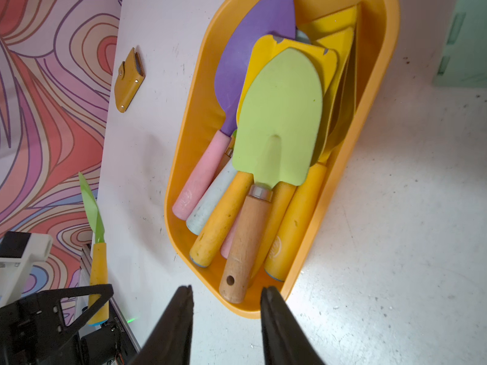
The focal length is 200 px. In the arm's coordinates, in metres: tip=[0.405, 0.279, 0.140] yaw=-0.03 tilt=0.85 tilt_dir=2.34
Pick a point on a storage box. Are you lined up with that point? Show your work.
Storage box: at (175, 176)
Going straight down, the gripper lands at: (295, 262)
Offset right in the picture ≈ -0.142 m
Offset up in the picture ≈ 0.069 m
Picture right, in the arm's axes = (cos(yaw), sin(yaw)) = (cos(-0.03), sin(-0.03)) = (1.000, -0.030)
Picture up, in the arm's axes = (-sin(yaw), cos(yaw)) = (0.030, 1.000)
Move = offset right × picture right + offset up × picture up = -0.142 × (1.000, -0.030) + 0.069 × (0.030, 1.000) = (-0.140, 0.073) m
New position = tip + move = (0.405, 0.279) + (-0.140, 0.073) = (0.265, 0.352) m
Distance to move = √((-0.140)² + 0.073²) = 0.158 m
Lined up (within 0.02 m)? 0.158 ≥ 0.02, so no
